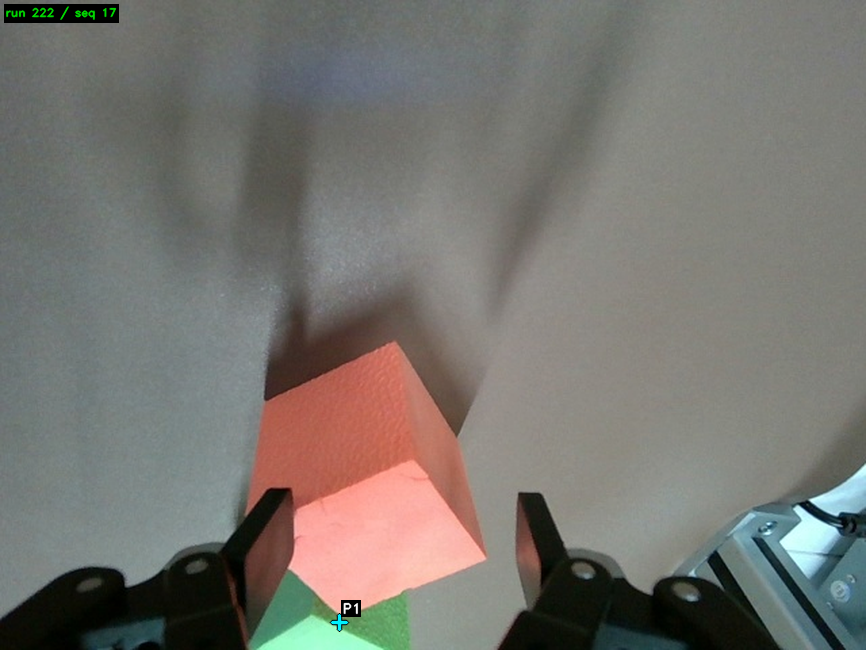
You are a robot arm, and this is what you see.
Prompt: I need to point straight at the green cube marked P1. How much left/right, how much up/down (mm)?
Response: 27 millimetres left, 52 millimetres down.

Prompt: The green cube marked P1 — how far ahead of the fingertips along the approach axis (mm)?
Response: About 31 millimetres.

